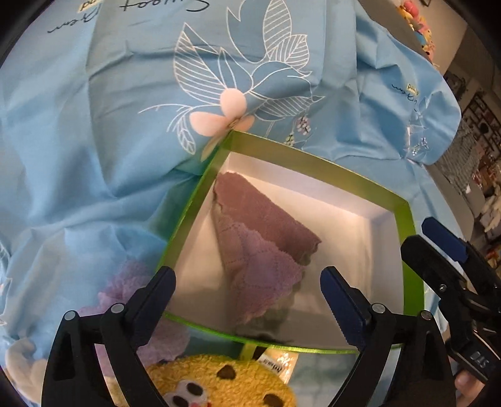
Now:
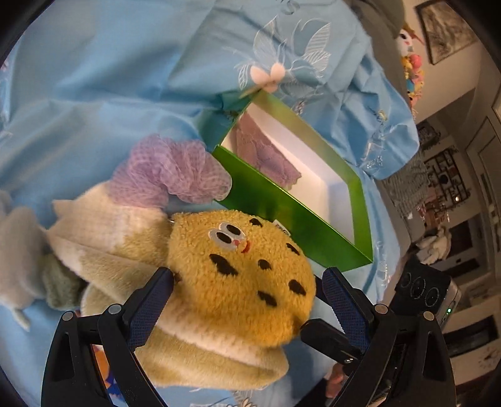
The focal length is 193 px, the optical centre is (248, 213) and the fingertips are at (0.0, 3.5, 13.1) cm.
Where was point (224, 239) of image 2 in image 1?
[181, 404]
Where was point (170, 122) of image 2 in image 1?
[126, 234]
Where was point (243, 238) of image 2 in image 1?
[204, 400]
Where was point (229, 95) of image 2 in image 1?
[186, 165]
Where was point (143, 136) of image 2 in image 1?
[109, 258]
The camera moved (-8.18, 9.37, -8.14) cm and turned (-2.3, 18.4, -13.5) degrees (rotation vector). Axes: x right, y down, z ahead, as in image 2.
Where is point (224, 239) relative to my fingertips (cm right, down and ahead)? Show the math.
In image 1: (181, 404)
Lens distortion: too large to triangulate
Depth ≈ 14.1 cm
Right of the camera = (x - centre x) · depth / focal length = (224 - 248) · 14.1 / 193 = -1.8 cm
Down from the camera = (y - centre y) · depth / focal length = (239 - 213) · 14.1 / 193 = 1.9 cm
Offset = (right, down, depth) - fingertips = (-1.8, 1.9, 14.1) - (0.0, 3.5, 13.1) = (-1.8, -1.6, 1.0) cm
Between the fingers? maybe
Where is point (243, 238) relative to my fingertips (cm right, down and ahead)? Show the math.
In image 1: (204, 400)
Lens distortion: too large to triangulate
Depth ≈ 15.1 cm
Right of the camera = (x - centre x) · depth / focal length = (243 - 248) · 15.1 / 193 = -0.4 cm
Down from the camera = (y - centre y) · depth / focal length = (238 - 213) · 15.1 / 193 = 2.0 cm
Offset = (right, down, depth) - fingertips = (-0.4, 2.0, 15.1) - (0.0, 3.5, 13.1) = (-0.4, -1.5, 2.0) cm
Between the fingers? no
